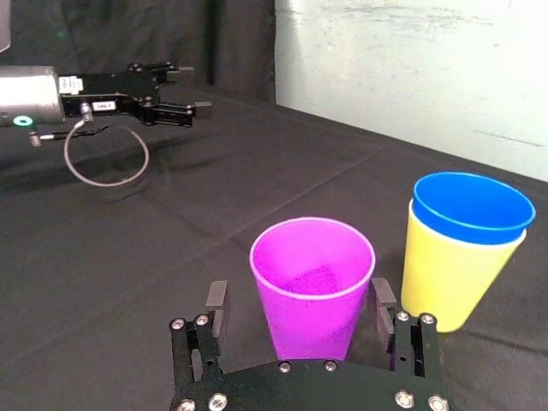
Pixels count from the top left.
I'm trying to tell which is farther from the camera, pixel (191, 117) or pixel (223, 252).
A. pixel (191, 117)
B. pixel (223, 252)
A. pixel (191, 117)
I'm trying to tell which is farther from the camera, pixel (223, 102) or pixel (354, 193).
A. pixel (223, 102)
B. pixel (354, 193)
A. pixel (223, 102)
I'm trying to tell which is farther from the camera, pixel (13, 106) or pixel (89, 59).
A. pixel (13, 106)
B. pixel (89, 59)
B. pixel (89, 59)
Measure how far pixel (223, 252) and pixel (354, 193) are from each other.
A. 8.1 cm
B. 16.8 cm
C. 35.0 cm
B. 16.8 cm
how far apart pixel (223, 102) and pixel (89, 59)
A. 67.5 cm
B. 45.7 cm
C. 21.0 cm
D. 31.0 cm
D. 31.0 cm
